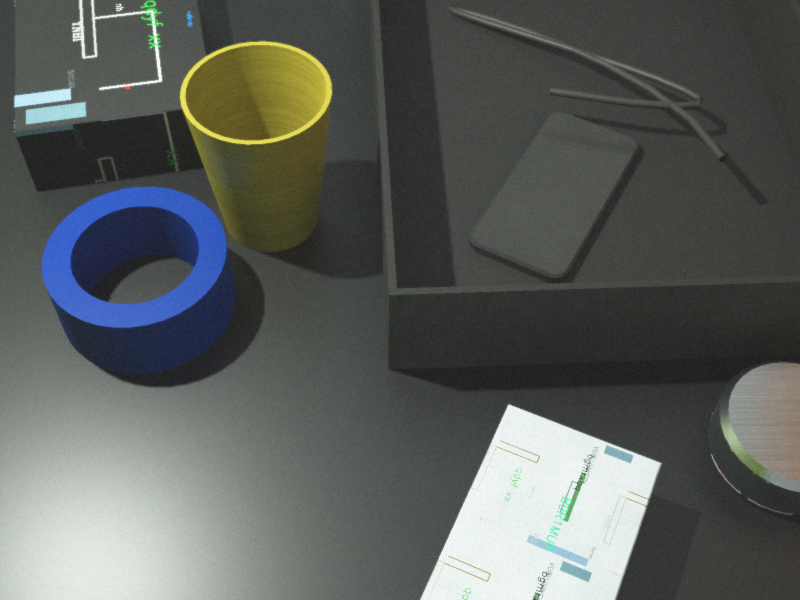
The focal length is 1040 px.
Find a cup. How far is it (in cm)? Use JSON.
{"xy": [261, 107], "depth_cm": 67.7}
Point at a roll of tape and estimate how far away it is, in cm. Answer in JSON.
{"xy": [125, 239], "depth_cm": 66.8}
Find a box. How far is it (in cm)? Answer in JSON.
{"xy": [104, 88], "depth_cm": 69.8}
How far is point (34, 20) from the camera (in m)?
0.74
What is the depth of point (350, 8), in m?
0.84
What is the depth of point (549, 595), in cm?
51.4
